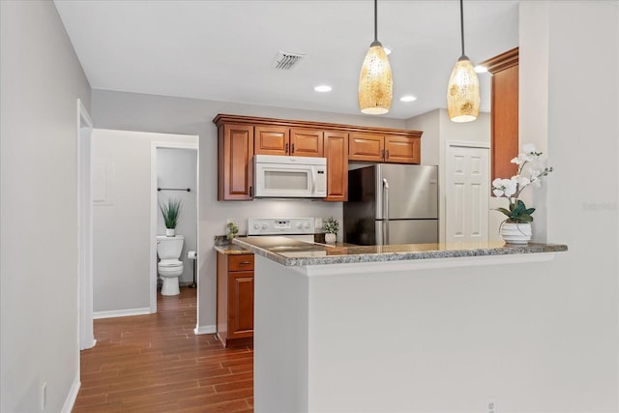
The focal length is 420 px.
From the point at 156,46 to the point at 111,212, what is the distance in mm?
2801

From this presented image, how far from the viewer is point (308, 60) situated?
10.6 ft

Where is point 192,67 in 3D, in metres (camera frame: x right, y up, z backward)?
(-0.92, 1.10, -3.35)

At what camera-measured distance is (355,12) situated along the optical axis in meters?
2.44

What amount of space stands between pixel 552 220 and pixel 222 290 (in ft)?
9.54

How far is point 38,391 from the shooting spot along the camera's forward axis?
77.8 inches

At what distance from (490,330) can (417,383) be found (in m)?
0.46

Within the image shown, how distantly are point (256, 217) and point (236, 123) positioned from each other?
1.03m

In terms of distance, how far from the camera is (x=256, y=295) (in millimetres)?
2357

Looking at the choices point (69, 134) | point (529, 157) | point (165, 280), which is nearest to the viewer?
point (529, 157)

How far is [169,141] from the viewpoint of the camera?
5.38m

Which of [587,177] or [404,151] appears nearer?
[587,177]

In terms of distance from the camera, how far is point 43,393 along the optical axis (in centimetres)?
206

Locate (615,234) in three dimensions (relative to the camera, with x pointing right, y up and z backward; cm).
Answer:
(171, -16, -237)

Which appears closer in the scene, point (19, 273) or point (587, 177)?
point (19, 273)

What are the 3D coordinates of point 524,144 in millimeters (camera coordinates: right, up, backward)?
(1173, 337, -2305)

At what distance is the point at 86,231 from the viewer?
3674 millimetres

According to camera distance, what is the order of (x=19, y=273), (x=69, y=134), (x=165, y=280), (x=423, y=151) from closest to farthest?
1. (x=19, y=273)
2. (x=69, y=134)
3. (x=423, y=151)
4. (x=165, y=280)

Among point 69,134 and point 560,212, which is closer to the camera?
point 560,212

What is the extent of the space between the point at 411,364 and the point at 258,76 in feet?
8.69

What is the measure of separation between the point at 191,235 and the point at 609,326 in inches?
224

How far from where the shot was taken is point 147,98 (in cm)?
416

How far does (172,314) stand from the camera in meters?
5.10
